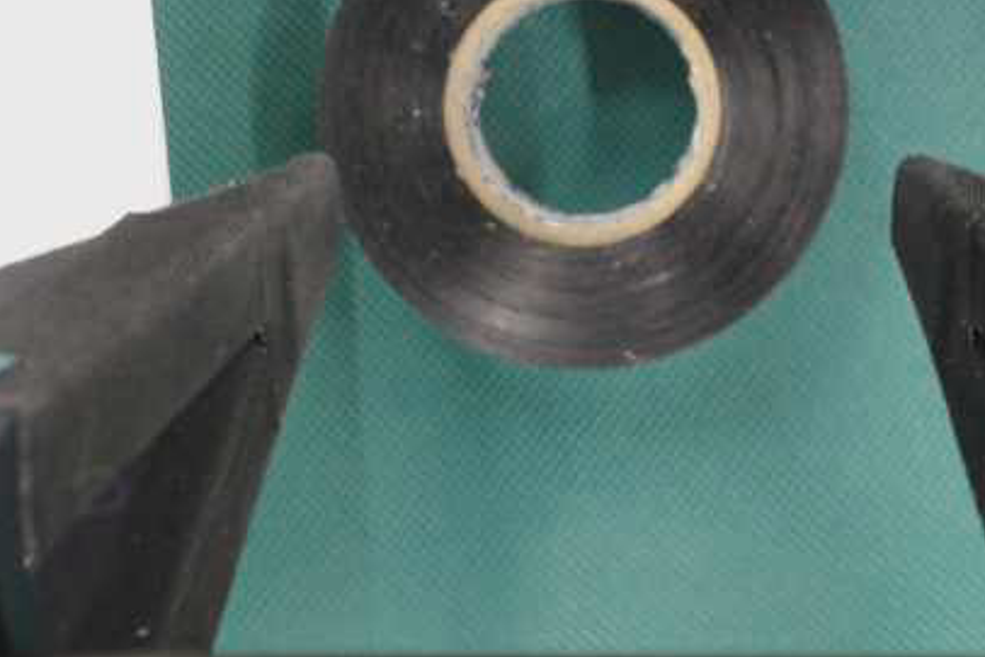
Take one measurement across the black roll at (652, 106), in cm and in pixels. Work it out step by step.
Physical span ≈ 6.9 cm
Edge pixels: (323, 106), (845, 106)
Span in pixels = 845 - 323 = 522 px
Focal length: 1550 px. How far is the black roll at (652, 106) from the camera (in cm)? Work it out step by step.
Distance = focal length × physical span / span in pixels = 1550 × 6.9 / 522 = 20.5 cm
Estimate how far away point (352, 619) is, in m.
0.22
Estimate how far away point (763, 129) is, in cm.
20.3
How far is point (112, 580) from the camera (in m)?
0.13
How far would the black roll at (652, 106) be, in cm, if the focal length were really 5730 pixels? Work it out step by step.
Distance = focal length × physical span / span in pixels = 5730 × 6.9 / 522 = 75.7 cm
